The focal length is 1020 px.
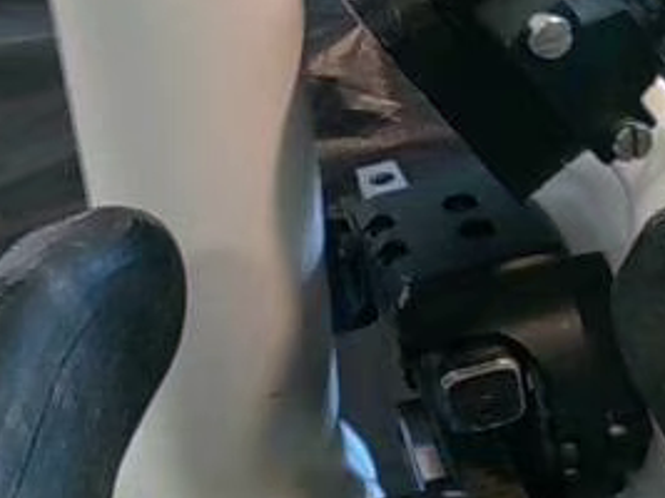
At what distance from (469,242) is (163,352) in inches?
3.22

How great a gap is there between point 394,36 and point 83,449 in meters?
0.092

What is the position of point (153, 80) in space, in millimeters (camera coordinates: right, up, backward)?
(-27, 26, -154)

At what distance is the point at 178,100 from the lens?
0.155 metres

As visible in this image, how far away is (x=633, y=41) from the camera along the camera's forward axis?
14.6 cm

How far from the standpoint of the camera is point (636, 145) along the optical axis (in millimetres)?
151

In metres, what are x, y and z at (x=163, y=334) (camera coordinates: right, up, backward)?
(-0.016, -0.008, -0.098)

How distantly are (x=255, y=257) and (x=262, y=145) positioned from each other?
0.020m

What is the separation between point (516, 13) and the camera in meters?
0.146

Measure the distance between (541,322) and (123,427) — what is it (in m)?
0.089

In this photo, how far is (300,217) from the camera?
0.172m

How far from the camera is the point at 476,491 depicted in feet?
0.508

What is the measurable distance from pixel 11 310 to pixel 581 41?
0.323 ft

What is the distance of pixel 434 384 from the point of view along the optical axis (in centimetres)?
15.9

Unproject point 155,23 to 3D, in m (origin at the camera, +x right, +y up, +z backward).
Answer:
(-0.026, 0.034, -0.149)

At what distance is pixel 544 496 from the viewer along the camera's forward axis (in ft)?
0.527

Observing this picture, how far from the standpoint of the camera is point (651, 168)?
0.502 ft
